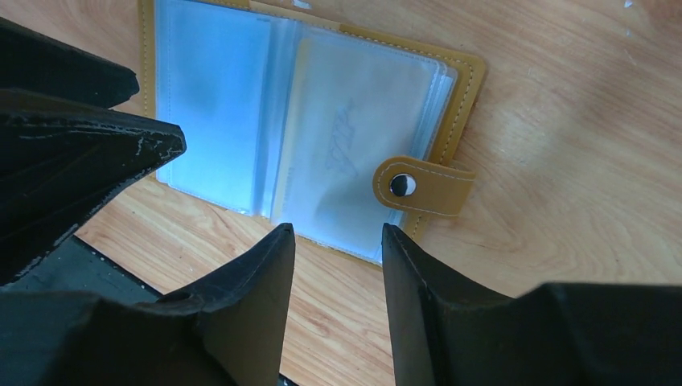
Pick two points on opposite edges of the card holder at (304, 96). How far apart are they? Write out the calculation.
True span: about 9.7 cm
Opposite edges: (273, 222), (324, 20)
Span in the image = sqrt((324 - 273)^2 + (222 - 20)^2) = 208 px
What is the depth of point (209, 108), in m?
0.165
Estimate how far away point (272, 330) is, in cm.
10.3
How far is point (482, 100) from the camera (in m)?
0.135
